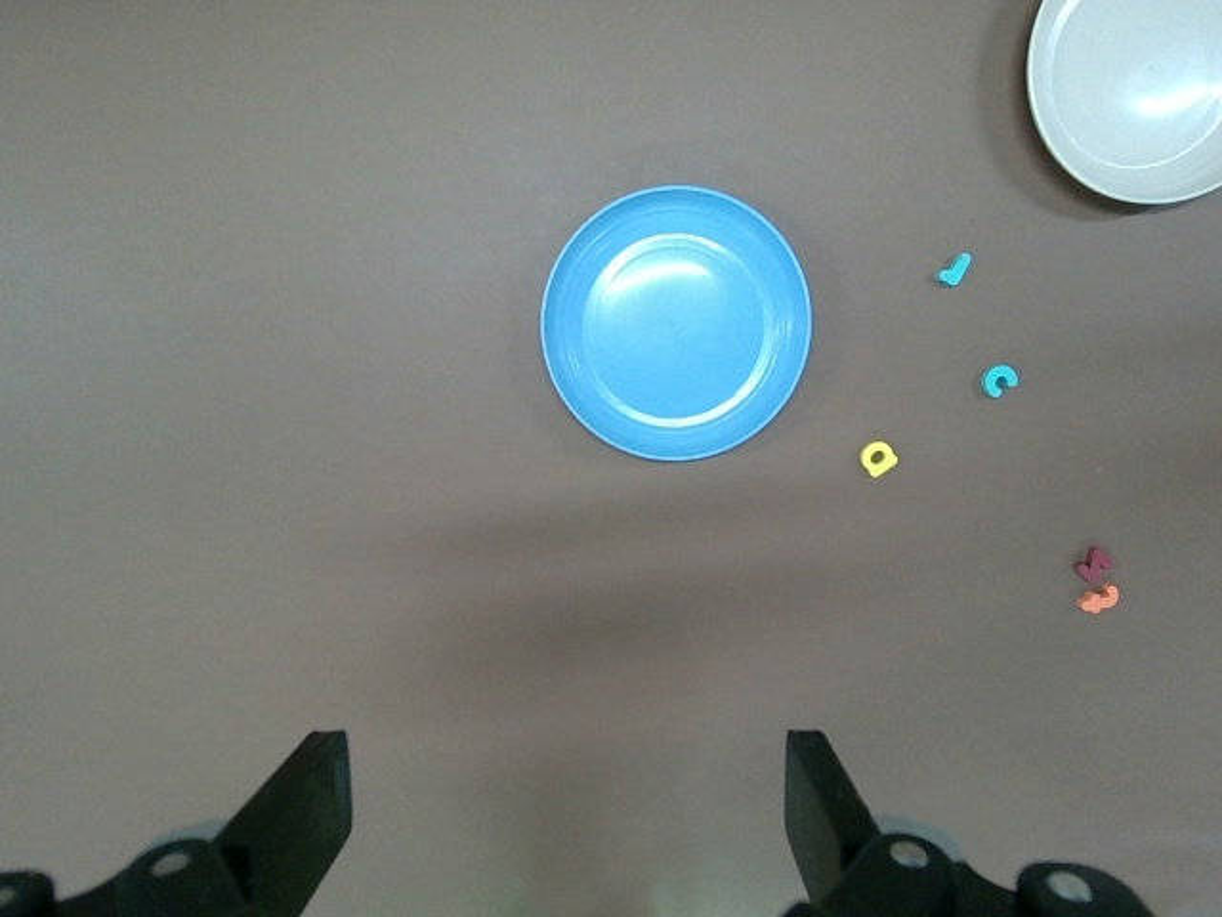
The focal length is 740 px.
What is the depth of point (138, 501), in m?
0.58
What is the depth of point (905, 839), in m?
0.11
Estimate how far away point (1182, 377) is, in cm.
57.2
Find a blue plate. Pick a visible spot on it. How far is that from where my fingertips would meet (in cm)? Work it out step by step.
Where the fingertips would meet: at (570, 746), depth ≈ 16.4 cm
Blue plate: at (676, 325), depth ≈ 55.4 cm
Ahead = object depth - fingertip depth = 55.4 - 16.4 = 39.0 cm
Right of the fingertips ≈ 5.5 cm
Down from the fingertips ≈ -16.8 cm
Distance = sqrt(ahead^2 + right^2 + down^2) = sqrt(39.0^2 + 5.5^2 + (-16.8)^2) = 42.8 cm
